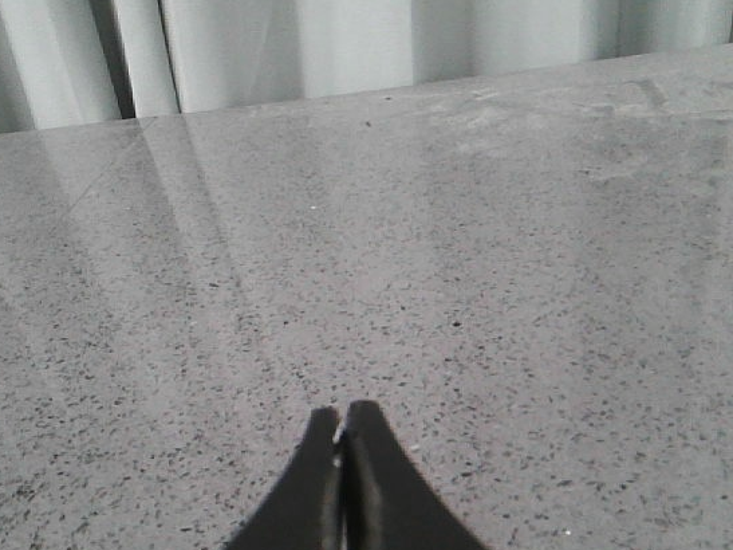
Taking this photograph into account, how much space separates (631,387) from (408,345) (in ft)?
0.271

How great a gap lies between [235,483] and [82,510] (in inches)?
1.92

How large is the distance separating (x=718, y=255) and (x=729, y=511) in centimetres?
15.0

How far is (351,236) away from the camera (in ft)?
1.186

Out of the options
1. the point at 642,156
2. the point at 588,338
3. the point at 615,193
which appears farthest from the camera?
the point at 642,156

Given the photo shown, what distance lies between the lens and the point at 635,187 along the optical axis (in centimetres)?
37.6

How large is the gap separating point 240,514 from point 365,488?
12.9cm

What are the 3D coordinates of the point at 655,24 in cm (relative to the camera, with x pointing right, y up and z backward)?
(27.1, 23.4, -63.4)

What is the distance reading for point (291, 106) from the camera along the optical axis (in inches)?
24.51

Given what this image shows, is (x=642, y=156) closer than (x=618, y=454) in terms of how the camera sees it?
No

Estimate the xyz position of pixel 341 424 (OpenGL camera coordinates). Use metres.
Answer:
(-0.004, -0.024, -0.106)

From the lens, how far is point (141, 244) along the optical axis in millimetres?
384

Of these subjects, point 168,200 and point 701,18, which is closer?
point 168,200

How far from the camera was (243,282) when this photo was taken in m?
0.329

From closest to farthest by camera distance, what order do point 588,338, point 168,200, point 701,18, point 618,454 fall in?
point 618,454, point 588,338, point 168,200, point 701,18

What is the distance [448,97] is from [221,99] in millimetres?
222

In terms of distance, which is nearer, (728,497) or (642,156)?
(728,497)

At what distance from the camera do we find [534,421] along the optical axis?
22.2 cm

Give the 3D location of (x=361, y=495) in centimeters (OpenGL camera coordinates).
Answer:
(-0.1, -2.8, -8.5)

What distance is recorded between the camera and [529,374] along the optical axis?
0.243 metres

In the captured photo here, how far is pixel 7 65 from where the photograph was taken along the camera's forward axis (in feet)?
2.168

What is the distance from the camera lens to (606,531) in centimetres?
18.3

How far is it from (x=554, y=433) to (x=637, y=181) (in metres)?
0.216
